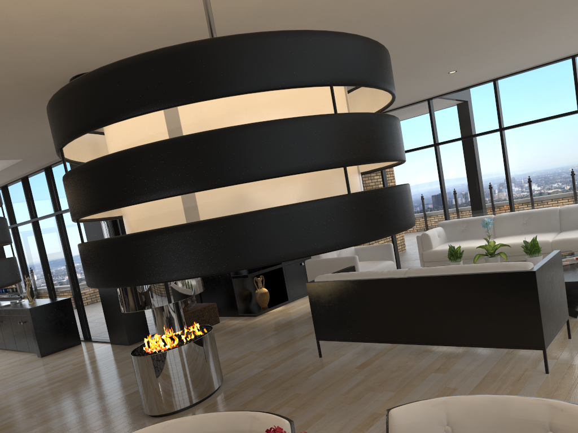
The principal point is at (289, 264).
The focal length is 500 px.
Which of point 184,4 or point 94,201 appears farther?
point 184,4

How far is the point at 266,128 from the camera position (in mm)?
565

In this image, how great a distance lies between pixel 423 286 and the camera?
3.99 m

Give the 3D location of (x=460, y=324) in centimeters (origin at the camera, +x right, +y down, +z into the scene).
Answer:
(133, 47, 386)

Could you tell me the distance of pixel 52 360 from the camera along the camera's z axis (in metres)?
6.89

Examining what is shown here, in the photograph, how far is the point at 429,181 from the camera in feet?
26.1

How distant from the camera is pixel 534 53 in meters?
5.88

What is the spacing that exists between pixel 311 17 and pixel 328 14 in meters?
0.11

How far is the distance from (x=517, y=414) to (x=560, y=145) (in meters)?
6.38

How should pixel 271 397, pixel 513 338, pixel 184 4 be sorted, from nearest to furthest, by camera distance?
pixel 184 4 → pixel 513 338 → pixel 271 397

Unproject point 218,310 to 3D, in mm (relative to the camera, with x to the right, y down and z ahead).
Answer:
(-1110, 733, 7806)

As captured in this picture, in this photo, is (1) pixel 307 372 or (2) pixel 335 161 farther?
(1) pixel 307 372

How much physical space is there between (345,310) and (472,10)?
266 cm

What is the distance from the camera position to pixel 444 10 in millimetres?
3792

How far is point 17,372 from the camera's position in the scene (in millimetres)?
6523

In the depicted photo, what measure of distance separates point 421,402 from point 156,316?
10.1 feet

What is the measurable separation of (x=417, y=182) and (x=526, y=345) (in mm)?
4919

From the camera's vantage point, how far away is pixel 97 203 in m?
0.62

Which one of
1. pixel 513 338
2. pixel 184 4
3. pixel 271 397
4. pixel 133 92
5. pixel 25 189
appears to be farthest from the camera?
pixel 25 189

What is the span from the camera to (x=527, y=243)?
5.33 metres

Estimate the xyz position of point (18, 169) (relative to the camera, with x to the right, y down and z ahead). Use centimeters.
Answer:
(-395, -138, 727)

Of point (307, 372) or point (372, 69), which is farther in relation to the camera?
point (307, 372)

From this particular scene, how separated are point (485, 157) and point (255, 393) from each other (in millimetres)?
5208
